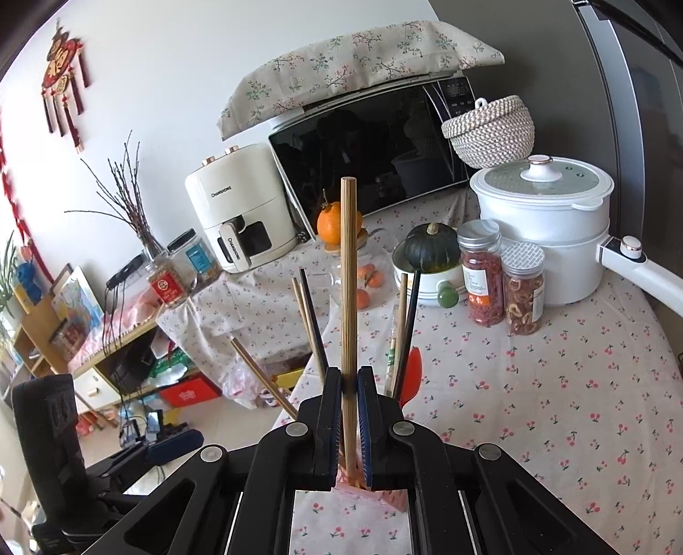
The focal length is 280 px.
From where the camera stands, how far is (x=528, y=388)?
25.9cm

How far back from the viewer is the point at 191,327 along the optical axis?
2.296 feet

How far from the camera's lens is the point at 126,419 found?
80.7 centimetres

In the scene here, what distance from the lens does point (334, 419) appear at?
79 millimetres

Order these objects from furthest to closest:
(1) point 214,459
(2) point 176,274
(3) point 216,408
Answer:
(3) point 216,408
(2) point 176,274
(1) point 214,459

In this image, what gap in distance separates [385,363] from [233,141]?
29.80 inches

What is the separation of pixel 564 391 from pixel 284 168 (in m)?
0.59

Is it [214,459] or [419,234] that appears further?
[419,234]

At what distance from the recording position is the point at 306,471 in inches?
2.38

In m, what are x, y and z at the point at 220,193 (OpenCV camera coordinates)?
(-0.279, -0.199, 0.581)

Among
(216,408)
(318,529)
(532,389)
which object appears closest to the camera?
(318,529)

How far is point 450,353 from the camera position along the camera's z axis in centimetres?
35.8

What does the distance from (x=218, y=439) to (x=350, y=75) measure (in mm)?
1072

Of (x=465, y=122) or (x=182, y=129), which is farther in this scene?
(x=182, y=129)

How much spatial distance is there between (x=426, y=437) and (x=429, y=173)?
588 mm

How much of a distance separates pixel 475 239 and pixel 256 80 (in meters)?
0.47

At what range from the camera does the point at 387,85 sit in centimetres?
45.4

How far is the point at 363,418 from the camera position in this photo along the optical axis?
80 millimetres

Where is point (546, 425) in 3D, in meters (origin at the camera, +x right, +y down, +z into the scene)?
(0.226, 0.156, 0.211)

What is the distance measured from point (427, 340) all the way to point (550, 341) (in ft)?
0.61

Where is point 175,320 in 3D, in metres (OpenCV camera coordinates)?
(-0.478, 0.111, 0.690)

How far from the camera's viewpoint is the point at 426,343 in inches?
15.42

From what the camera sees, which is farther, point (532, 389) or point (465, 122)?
point (465, 122)
